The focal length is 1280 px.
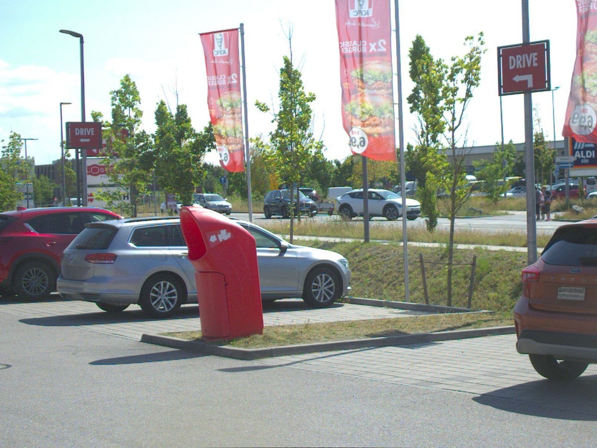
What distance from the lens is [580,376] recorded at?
10979 mm

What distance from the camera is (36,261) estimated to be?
22550 mm

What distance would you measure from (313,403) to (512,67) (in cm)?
801

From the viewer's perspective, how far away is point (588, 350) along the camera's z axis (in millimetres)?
10147

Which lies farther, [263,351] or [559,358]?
[263,351]

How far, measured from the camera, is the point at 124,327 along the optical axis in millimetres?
17374

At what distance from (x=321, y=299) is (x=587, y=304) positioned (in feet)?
32.8

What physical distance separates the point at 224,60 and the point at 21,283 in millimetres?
15095

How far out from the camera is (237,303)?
14044 mm

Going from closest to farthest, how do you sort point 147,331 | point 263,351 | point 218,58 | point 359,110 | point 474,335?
point 263,351
point 474,335
point 147,331
point 359,110
point 218,58

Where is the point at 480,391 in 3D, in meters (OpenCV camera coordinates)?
(1.54, 1.41, 10.87)

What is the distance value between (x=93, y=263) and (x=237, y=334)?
16.2 feet

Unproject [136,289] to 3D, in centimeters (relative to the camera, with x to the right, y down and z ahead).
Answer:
(-231, 92, 1816)

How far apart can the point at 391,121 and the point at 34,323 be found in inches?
501

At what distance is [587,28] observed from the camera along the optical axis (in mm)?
23385

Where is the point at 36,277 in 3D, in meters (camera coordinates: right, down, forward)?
(-4.60, 0.94, 22.40)

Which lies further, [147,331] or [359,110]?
[359,110]

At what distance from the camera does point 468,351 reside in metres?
13.9

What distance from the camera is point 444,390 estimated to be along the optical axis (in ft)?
36.0

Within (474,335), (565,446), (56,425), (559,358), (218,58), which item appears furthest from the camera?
(218,58)

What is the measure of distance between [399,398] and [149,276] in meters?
8.39

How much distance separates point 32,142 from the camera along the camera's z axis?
6844 centimetres

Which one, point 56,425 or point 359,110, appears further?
point 359,110
